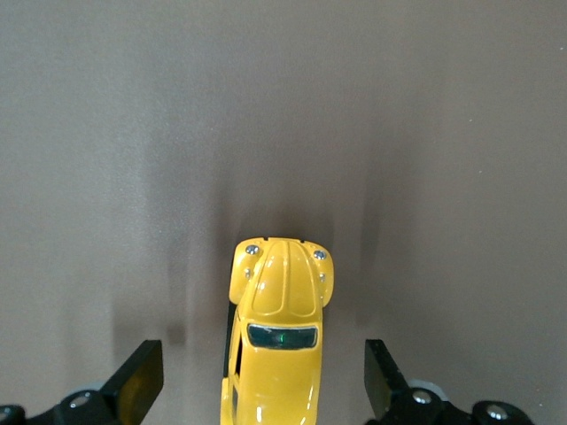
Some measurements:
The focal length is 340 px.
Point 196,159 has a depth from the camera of 0.163 metres.
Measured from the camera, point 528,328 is 0.197 metres away.
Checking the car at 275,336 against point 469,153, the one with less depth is the car at 275,336.
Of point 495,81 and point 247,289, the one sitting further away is point 495,81.
